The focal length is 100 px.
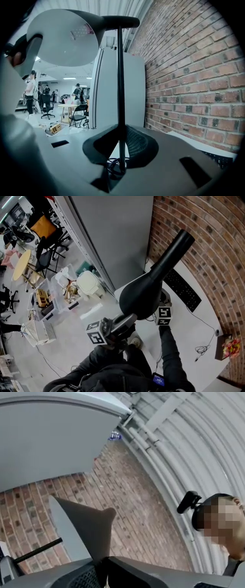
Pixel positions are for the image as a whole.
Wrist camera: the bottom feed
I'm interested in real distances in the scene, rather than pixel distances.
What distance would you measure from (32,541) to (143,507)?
1051 mm

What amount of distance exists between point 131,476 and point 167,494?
68.4cm

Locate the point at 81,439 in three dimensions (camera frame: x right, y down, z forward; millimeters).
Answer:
(-209, -277, 483)

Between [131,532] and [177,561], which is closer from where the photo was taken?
[131,532]

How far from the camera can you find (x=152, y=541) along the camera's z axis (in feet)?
3.024

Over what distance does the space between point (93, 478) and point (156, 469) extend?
929 mm

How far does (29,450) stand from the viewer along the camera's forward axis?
1.048 feet

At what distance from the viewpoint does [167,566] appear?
0.877 m

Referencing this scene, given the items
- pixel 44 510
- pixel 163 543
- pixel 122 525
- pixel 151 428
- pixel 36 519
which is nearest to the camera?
pixel 36 519

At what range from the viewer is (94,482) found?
0.863 metres

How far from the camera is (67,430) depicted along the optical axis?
0.382 m

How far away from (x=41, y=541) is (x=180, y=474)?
158.2cm

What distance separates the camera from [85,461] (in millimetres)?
661

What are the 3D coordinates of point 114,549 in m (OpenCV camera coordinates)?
(-0.049, 0.438, 0.645)

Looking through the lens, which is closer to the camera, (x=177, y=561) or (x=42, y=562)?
(x=42, y=562)

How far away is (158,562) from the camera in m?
0.828

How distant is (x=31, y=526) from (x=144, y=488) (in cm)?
123.4

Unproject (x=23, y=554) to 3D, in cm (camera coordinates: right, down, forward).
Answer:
(-52.9, 33.4, 29.3)

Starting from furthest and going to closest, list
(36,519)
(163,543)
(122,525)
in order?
(163,543) → (122,525) → (36,519)

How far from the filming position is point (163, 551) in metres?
0.948

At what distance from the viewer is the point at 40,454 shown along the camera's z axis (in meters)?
0.378

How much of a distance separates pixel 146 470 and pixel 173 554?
1261mm

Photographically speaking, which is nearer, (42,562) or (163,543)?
(42,562)
